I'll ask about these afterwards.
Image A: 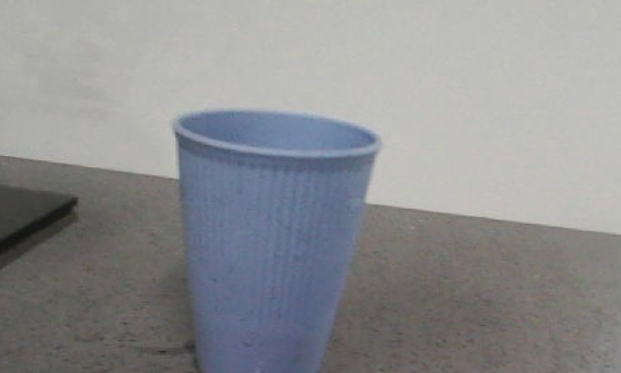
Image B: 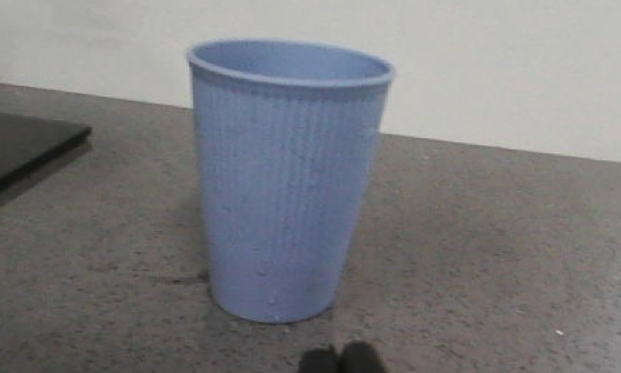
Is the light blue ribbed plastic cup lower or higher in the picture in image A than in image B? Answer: lower
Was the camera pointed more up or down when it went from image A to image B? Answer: down
